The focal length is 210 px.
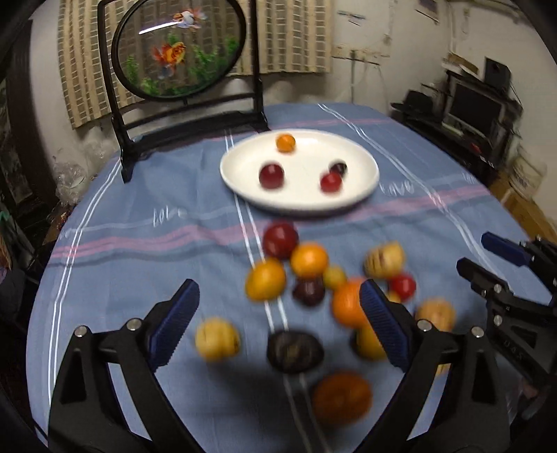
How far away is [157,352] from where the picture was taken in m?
0.059

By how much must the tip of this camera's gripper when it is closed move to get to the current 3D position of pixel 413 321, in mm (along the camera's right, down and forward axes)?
(56, 7, -62)

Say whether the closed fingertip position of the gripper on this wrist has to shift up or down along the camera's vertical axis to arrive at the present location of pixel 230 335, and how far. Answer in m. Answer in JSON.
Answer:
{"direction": "down", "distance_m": 0.058}

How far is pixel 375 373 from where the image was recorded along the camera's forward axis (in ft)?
0.456

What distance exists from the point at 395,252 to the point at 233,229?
19.2 cm

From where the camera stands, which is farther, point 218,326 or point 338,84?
point 338,84

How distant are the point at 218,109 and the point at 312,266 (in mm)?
1080

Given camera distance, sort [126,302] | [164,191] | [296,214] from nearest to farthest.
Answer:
1. [126,302]
2. [296,214]
3. [164,191]

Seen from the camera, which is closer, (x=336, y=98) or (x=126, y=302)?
(x=126, y=302)

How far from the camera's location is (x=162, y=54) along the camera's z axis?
29.7cm

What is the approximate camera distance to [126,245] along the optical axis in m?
0.243

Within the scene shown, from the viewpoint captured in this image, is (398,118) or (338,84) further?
(398,118)

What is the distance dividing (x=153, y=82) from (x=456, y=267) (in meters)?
0.577

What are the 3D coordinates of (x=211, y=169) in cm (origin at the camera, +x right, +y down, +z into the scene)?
(-12.3, -9.4, 36.9)

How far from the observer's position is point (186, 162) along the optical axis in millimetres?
390

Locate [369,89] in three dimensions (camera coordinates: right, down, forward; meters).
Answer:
(0.572, -0.825, 1.065)

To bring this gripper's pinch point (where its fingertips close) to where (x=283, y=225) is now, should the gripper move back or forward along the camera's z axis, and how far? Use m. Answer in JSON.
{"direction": "forward", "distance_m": 0.094}

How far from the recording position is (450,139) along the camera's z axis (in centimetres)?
79.4

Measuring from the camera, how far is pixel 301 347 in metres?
0.147

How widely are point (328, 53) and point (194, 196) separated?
0.979m

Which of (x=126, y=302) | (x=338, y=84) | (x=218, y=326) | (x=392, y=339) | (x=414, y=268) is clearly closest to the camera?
(x=392, y=339)

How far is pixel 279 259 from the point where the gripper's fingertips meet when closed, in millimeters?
94

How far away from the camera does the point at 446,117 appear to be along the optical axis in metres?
1.068

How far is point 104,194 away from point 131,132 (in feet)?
2.828

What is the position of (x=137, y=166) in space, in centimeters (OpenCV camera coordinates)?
(-33.7, -13.0, 41.9)

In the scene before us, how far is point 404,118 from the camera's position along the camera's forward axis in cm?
106.6

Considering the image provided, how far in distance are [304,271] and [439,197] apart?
0.288 metres
